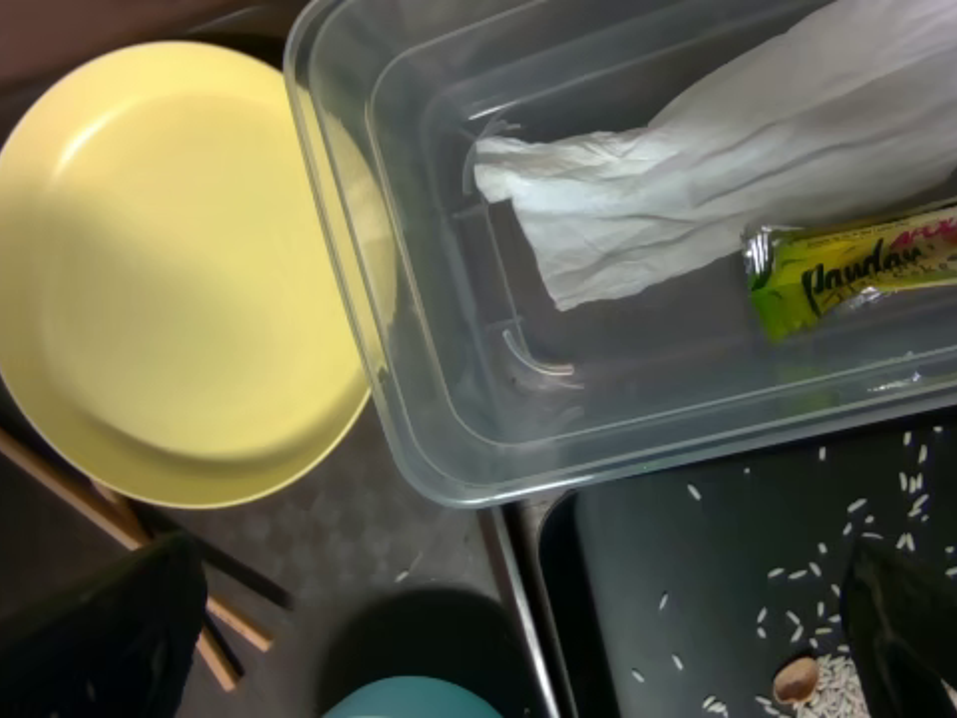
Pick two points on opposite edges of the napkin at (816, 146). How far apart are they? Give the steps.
Actual size ~ 6.4 cm
Edge pixels: (777, 37), (842, 217)
Apparent size = sqrt((842 - 777)**2 + (217 - 37)**2) = 191 px
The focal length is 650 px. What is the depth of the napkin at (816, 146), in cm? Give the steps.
Depth = focal length * actual size / apparent size = 650 * 6.4 / 191 = 21.8 cm
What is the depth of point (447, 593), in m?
0.27
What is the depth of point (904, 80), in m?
0.21
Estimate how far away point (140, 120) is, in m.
0.27
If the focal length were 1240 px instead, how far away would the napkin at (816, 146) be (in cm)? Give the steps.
Depth = focal length * actual size / apparent size = 1240 * 6.4 / 191 = 41.5 cm
